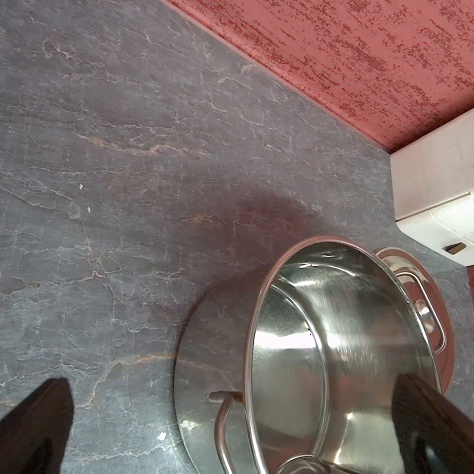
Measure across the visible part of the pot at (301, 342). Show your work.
Real span ≈ 29.6 cm
Edge pixels: (174, 369), (438, 369)
Span in pixels = 438 - 174 = 264 px
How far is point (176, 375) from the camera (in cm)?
38.2
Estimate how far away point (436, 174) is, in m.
0.686
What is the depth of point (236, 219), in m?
0.514
